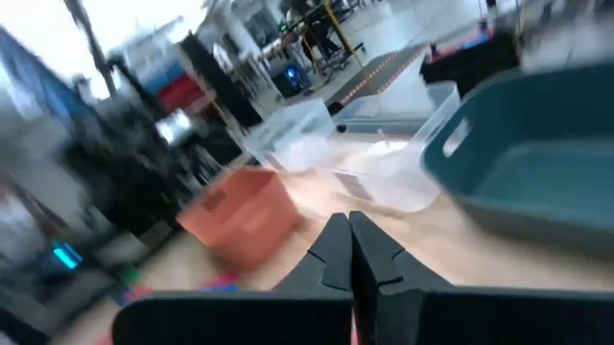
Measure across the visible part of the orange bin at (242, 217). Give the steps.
Real span ≈ 12.7 cm
Opposite edges: (211, 247), (280, 179)
Span in pixels = sqrt((280 - 211)^2 + (247 - 179)^2) = 97 px
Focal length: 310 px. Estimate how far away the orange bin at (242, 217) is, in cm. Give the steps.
Distance from the camera = focal length * real span / span in pixels = 310 * 12.7 / 97 = 40.6 cm
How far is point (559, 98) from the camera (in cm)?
27.3
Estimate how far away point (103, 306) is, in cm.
64.6
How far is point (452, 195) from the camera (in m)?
0.254
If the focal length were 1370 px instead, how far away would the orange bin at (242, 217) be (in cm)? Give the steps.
Distance from the camera = focal length * real span / span in pixels = 1370 * 12.7 / 97 = 179.4 cm
